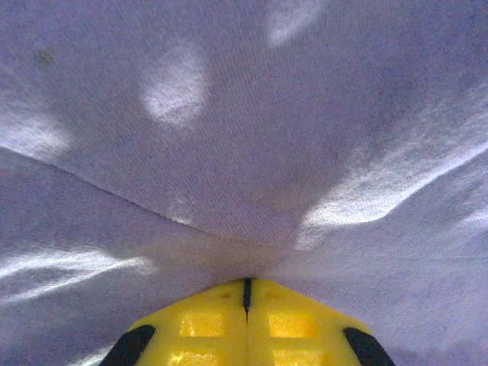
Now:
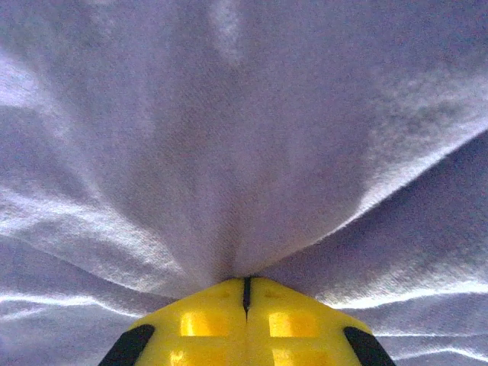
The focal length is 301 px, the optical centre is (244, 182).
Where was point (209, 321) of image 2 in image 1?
moved
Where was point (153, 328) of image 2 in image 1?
on the gripper
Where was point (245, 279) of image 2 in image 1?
on the gripper
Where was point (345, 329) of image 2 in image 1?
on the gripper
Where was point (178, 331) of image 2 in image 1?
on the gripper
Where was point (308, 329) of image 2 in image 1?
on the gripper
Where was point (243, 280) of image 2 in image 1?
on the gripper
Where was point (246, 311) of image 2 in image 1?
on the gripper
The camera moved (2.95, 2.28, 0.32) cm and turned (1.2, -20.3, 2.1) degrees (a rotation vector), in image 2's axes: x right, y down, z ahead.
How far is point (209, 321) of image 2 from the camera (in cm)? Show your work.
Match in image 1: it moved, so can't triangulate
Depth by eye ≈ 7.2 cm
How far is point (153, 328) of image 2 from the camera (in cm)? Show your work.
Match in image 1: it moves with the camera, so can't triangulate
Depth by eye ≈ 6.4 cm
